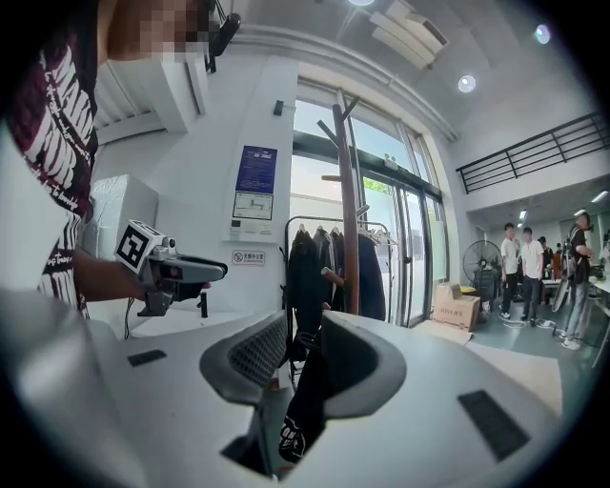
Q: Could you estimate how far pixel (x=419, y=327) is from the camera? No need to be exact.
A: I'd say 181 cm.
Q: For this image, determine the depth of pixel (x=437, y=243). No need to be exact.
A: Estimated at 236 cm.
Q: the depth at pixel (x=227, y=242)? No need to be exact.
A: 100 cm, roughly.
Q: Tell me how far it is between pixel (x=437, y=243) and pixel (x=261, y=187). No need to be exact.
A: Best guess: 338 cm.
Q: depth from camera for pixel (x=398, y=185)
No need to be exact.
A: 205 cm, roughly.
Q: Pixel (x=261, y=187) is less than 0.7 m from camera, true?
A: no
